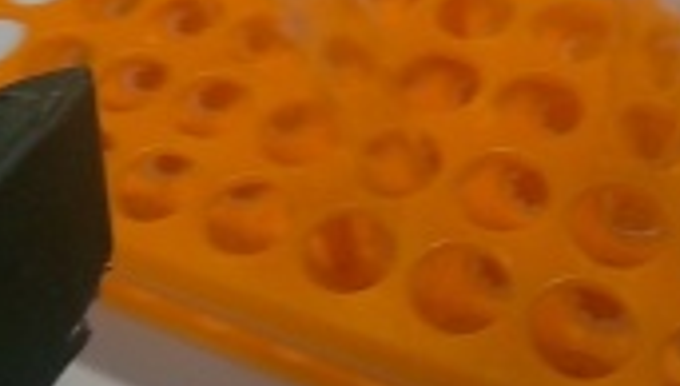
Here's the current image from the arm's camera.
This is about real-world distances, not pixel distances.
- d(the spot at pixel x=276, y=29, the spot at pixel x=169, y=69): 2.7 centimeters
- the spot at pixel x=562, y=208 depth estimate: 16.4 centimeters
- the spot at pixel x=308, y=328 distance from viewpoint: 16.4 centimeters
- camera depth of the spot at pixel x=276, y=29: 20.4 centimeters
- closer: the spot at pixel x=169, y=352 or the spot at pixel x=296, y=296: The spot at pixel x=296, y=296
- viewer distance to the spot at pixel x=435, y=236: 16.5 centimeters
- the spot at pixel x=169, y=69 z distance from camera: 20.2 centimeters
